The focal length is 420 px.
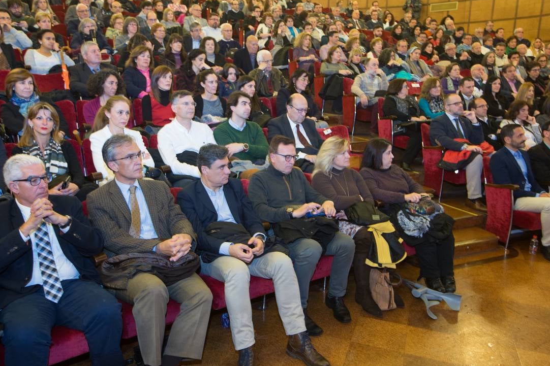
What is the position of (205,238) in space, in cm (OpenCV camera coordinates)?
(-34, 27, 207)

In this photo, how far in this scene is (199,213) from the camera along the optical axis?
214 centimetres

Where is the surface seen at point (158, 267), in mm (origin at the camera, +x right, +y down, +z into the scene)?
(-495, 360, 1808)

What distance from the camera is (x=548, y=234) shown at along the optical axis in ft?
10.5

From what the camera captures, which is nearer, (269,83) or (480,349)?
(480,349)

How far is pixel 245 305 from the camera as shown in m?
1.89

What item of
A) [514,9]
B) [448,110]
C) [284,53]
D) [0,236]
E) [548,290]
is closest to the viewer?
[0,236]

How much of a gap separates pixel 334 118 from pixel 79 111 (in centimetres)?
293

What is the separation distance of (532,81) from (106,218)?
22.1 feet

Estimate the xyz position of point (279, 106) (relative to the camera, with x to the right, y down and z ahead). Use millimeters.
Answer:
(47, -760, 4145)

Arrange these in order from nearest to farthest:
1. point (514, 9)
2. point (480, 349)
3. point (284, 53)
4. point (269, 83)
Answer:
point (480, 349) → point (269, 83) → point (284, 53) → point (514, 9)

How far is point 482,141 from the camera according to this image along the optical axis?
4.09 metres

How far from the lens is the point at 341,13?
10.1 m

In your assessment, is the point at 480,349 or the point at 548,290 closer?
the point at 480,349

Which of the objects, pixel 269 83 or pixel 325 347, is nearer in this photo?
pixel 325 347

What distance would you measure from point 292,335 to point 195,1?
25.4 feet

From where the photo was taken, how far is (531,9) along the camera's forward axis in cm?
965

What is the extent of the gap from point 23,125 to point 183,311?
69.7 inches

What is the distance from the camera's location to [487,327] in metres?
2.27

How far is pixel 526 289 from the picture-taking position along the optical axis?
270cm

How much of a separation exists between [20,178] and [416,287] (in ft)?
7.13

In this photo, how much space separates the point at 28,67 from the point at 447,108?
3.91m

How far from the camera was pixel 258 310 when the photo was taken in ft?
8.09
